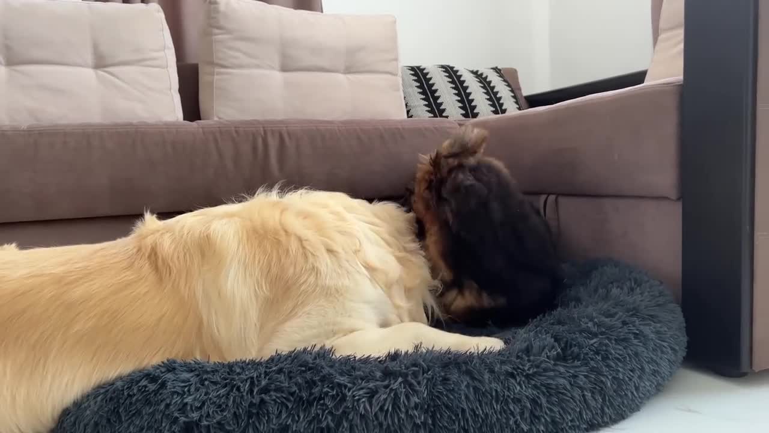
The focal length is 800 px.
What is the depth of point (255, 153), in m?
1.67
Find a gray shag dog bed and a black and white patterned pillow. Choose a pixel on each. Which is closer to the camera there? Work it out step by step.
Gray shag dog bed: at (428, 385), depth: about 111.7 cm
Black and white patterned pillow: at (456, 92), depth: about 265.6 cm
Comparison: 111.7 < 265.6
Closer to the camera: gray shag dog bed
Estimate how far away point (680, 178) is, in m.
1.37
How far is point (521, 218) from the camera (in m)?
1.35
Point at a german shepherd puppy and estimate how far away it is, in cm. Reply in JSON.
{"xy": [482, 236], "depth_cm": 132.5}
